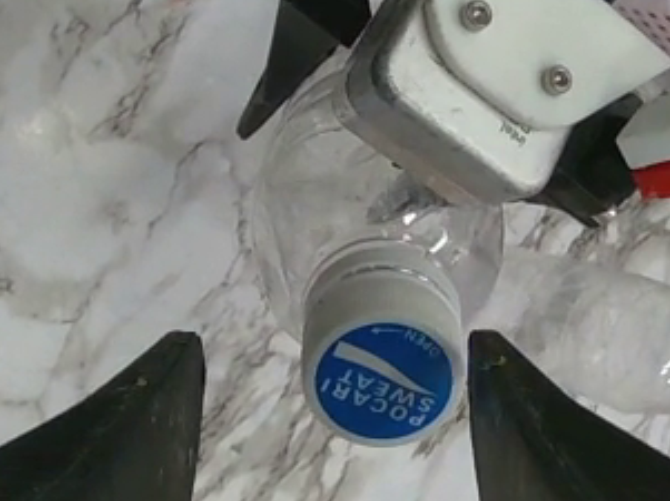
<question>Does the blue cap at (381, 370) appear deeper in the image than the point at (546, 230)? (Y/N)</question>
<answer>N</answer>
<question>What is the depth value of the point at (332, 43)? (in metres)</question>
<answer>0.233 metres</answer>
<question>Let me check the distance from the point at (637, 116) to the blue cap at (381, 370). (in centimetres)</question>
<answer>6.7 centimetres</answer>
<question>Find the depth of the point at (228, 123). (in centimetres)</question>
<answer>43.4 centimetres</answer>
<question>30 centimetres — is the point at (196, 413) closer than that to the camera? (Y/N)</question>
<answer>Y</answer>
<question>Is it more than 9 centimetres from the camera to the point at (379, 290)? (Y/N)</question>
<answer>Y</answer>
